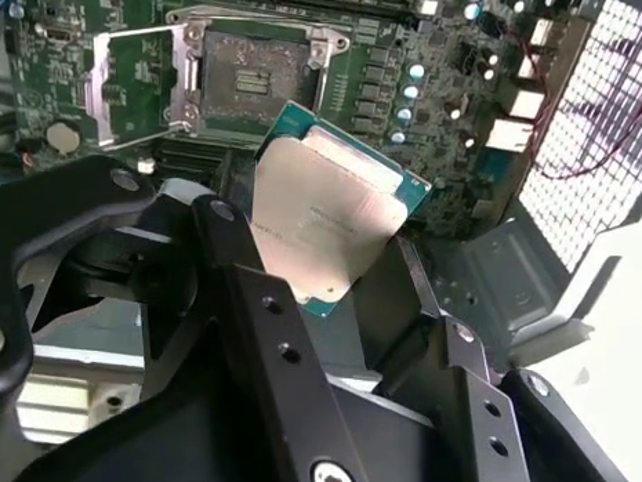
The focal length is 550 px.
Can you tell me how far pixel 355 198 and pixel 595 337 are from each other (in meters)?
0.17

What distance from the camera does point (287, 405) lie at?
0.07 m

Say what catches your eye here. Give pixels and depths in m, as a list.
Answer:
- cpu (321, 223): 0.149 m
- open socket (247, 68): 0.316 m

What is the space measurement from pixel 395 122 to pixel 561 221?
0.11m

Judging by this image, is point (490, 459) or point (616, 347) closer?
point (490, 459)

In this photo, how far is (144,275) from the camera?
10.3 centimetres

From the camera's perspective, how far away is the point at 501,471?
80 mm

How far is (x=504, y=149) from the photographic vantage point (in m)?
0.34

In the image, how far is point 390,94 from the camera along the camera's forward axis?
1.087ft

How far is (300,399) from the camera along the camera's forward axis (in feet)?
0.23

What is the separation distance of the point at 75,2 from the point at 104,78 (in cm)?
6.2

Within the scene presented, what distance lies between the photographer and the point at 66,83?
0.32m

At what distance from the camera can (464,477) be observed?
0.08 meters

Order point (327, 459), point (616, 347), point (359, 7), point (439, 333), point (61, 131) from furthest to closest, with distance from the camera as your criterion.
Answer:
point (61, 131) → point (359, 7) → point (616, 347) → point (439, 333) → point (327, 459)

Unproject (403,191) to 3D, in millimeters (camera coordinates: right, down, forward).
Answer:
(22, -13, 148)

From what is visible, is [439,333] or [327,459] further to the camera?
[439,333]

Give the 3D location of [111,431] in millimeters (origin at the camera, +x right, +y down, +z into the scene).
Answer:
(-24, 22, 60)

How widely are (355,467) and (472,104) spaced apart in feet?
1.00
